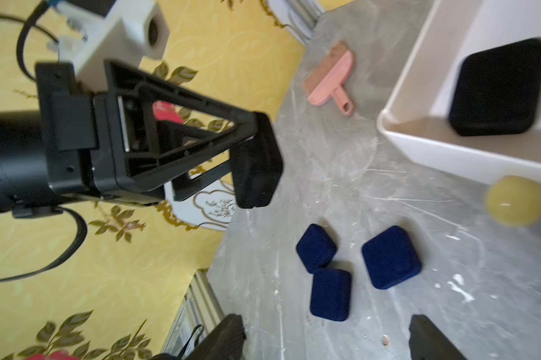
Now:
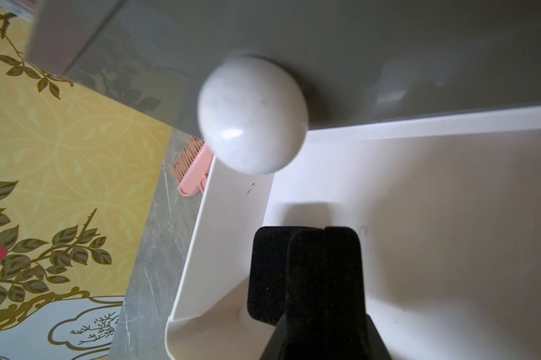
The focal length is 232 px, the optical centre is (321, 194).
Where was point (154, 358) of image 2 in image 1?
[273, 227]
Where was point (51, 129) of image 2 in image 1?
[223, 35]
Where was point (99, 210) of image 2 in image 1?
hidden
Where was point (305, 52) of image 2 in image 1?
out of view
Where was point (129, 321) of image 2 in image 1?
hidden
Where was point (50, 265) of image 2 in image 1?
hidden
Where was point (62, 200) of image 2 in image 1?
[219, 96]
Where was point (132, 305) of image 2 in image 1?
hidden
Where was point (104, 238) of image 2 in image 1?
hidden
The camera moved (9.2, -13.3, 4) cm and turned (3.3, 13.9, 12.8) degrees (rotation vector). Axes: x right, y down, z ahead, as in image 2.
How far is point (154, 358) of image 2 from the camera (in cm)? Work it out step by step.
Match in image 1: (273, 227)
Lens distortion: small, but non-square pixels can throw off triangulation
Depth by eye ≈ 37.9 cm
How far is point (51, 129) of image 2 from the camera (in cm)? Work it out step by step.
Match in image 1: (223, 35)
Lens distortion: small, but non-square pixels can throw off triangulation
Depth by eye ≈ 44.6 cm
